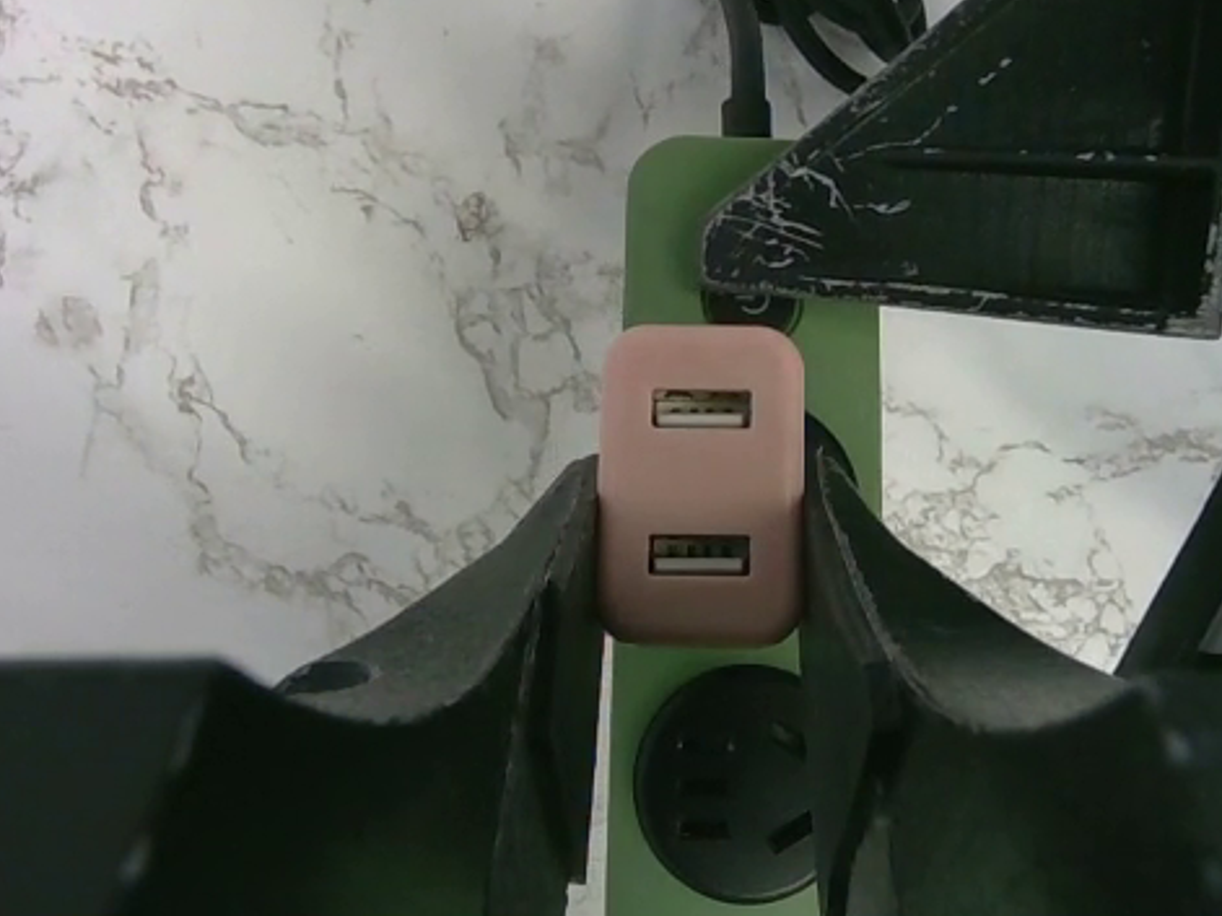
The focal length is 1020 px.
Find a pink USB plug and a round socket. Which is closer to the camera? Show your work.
Pink USB plug: at (704, 403), depth: about 12.7 cm
Round socket: at (719, 756), depth: about 16.4 cm
Compare the depths: 12.7 < 16.4
Answer: pink USB plug
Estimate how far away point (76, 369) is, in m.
0.232
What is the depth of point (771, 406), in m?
0.126
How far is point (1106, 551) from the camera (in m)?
0.308
